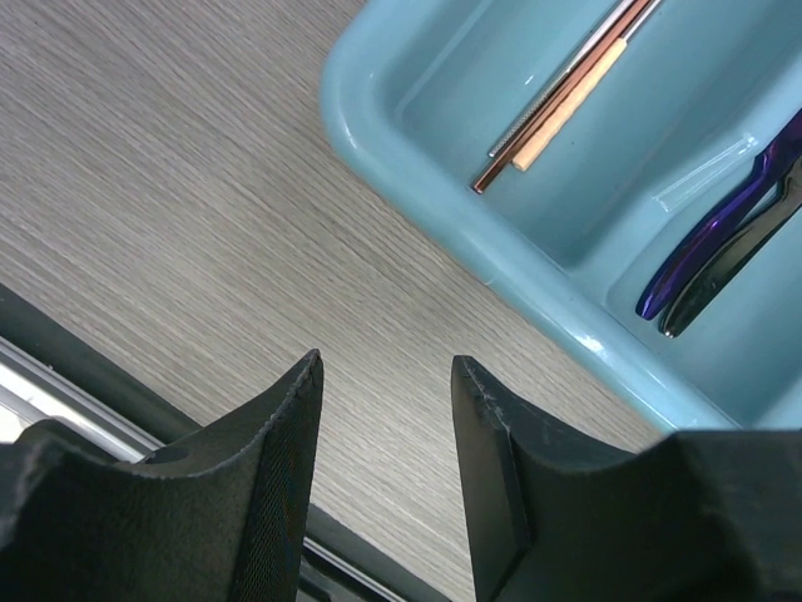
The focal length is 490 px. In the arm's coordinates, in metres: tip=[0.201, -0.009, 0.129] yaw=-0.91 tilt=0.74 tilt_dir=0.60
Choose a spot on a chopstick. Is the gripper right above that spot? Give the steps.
Chopstick: at (630, 19)
Where the gripper would land: (380, 307)
Gap right in the image ≈ 0.126 m
Gap up in the image ≈ 0.147 m
Image right, in the arm's axes = (cos(yaw), sin(yaw)) = (cos(-0.91), sin(-0.91)) = (0.614, -0.790)
Image up, in the arm's axes = (-sin(yaw), cos(yaw)) = (0.790, 0.614)
Move = gap right × image right + gap up × image up = 0.126 × (0.614, -0.790) + 0.147 × (0.790, 0.614) = (0.193, -0.009) m
Goal = tip + move = (0.201, -0.009) + (0.193, -0.009) = (0.394, -0.018) m
Distance to move = √(0.193² + (-0.009)²) = 0.193 m
Lined up (within 0.02 m)? 0.193 ≥ 0.02, so no
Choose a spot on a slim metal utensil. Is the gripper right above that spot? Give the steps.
Slim metal utensil: at (756, 232)
Where the gripper would land: (380, 307)
Gap right in the image ≈ 0.200 m
Gap up in the image ≈ 0.042 m
Image right, in the arm's axes = (cos(yaw), sin(yaw)) = (cos(-0.91), sin(-0.91)) = (0.614, -0.790)
Image up, in the arm's axes = (-sin(yaw), cos(yaw)) = (0.790, 0.614)
Move = gap right × image right + gap up × image up = 0.200 × (0.614, -0.790) + 0.042 × (0.790, 0.614) = (0.156, -0.132) m
Goal = tip + move = (0.201, -0.009) + (0.156, -0.132) = (0.357, -0.141) m
Distance to move = √(0.156² + (-0.132)²) = 0.204 m
Lined up (within 0.02 m)? 0.204 ≥ 0.02, so no
